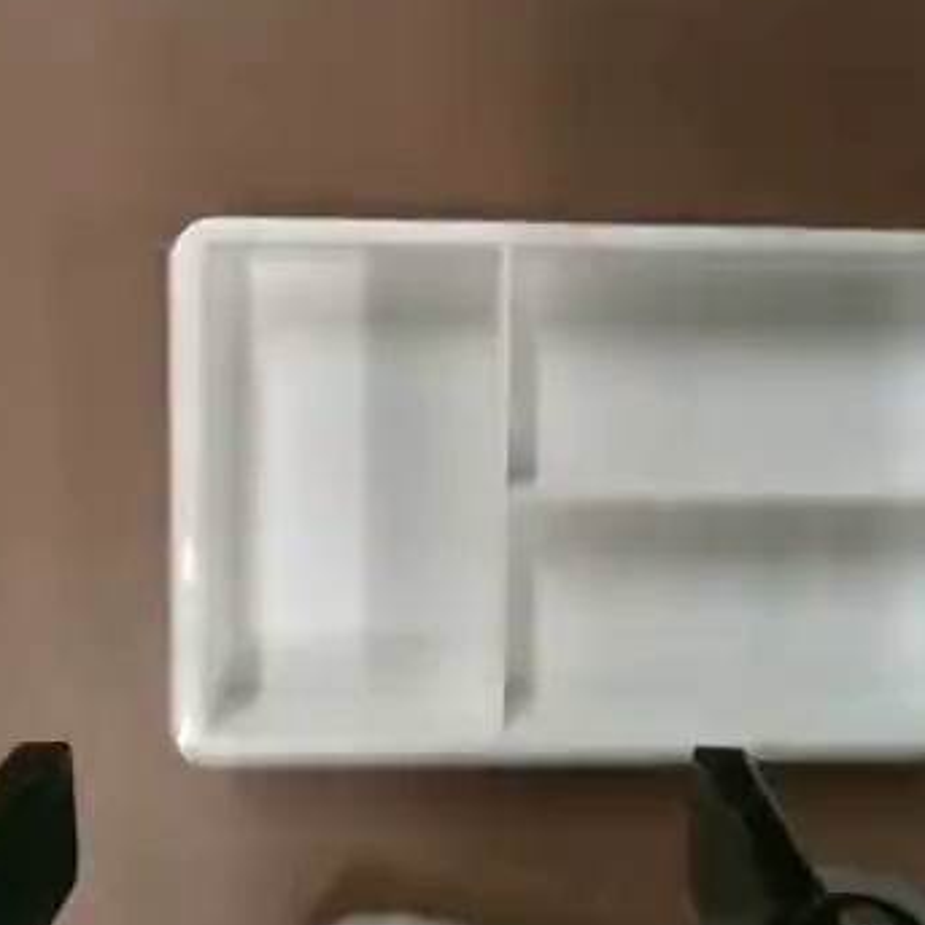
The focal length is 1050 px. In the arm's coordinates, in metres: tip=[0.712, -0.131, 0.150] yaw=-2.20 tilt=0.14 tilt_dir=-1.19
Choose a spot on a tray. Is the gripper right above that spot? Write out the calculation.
Tray: at (532, 489)
Going straight down, the gripper lands at: (386, 589)
Gap right in the picture ≈ 0.043 m
Gap up in the picture ≈ 0.029 m
Picture right, in the arm's axes = (cos(yaw), sin(yaw)) = (cos(-2.20), sin(-2.20)) = (-0.589, -0.808)
Picture up, in the arm's axes = (-sin(yaw), cos(yaw)) = (0.808, -0.589)
Move = gap right × picture right + gap up × picture up = 0.043 × (-0.589, -0.808) + 0.029 × (0.808, -0.589) = (-0.002, -0.052) m
Target = tip + move = (0.712, -0.131) + (-0.002, -0.052) = (0.710, -0.183) m
Distance to move = √((-0.002)² + (-0.052)²) = 0.052 m
Lined up (within 0.02 m)? 0.052 ≥ 0.02, so no
